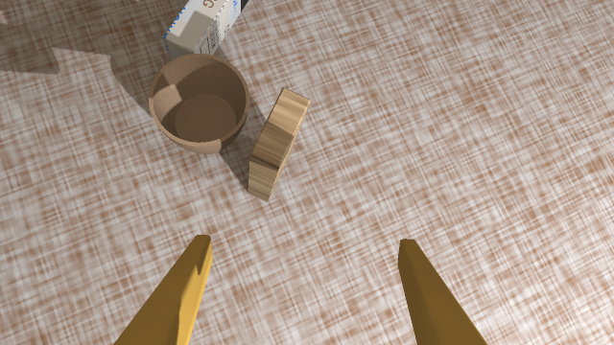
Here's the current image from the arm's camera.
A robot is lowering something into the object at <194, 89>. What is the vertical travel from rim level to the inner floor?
4.7 centimetres
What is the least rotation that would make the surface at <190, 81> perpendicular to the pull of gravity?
79°
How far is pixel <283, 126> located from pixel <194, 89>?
13.6 centimetres
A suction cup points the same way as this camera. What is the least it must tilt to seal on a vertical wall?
75°
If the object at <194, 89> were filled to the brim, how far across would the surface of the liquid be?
6.0 centimetres
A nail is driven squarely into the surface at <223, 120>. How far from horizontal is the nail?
90°
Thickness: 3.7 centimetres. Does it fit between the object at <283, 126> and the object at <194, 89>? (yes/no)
No
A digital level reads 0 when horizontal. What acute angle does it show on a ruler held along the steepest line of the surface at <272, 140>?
0°
